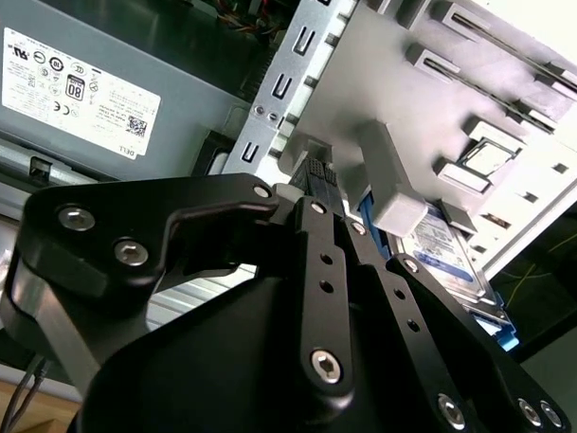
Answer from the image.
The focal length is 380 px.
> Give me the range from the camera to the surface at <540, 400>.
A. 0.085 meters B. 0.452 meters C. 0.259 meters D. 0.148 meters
A
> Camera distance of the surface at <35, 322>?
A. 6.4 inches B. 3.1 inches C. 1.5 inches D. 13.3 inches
B
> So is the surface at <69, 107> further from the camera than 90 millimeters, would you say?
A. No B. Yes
B
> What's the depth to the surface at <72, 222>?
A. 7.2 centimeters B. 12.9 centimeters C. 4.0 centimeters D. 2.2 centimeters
A
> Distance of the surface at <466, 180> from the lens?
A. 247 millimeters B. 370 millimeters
B
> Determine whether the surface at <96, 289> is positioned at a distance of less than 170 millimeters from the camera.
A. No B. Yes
B
